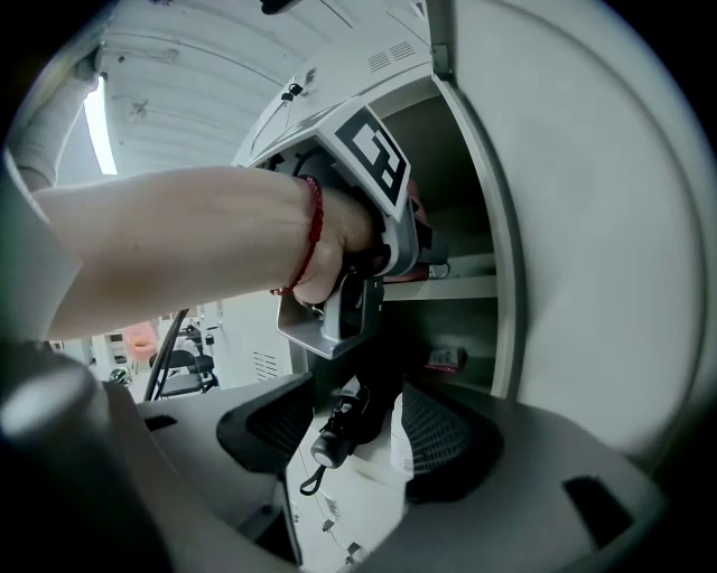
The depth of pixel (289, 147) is 8.4 centimetres.
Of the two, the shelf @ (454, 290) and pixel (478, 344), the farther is pixel (478, 344).
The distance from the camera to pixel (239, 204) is 6.1 centimetres.
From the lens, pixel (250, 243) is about 6.7 centimetres away.
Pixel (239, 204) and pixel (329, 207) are 5.2 centimetres apart.
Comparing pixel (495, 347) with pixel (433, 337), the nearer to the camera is pixel (495, 347).
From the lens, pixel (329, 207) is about 9.7 centimetres away.
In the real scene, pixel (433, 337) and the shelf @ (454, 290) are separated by 39.7 centimetres, point to point.
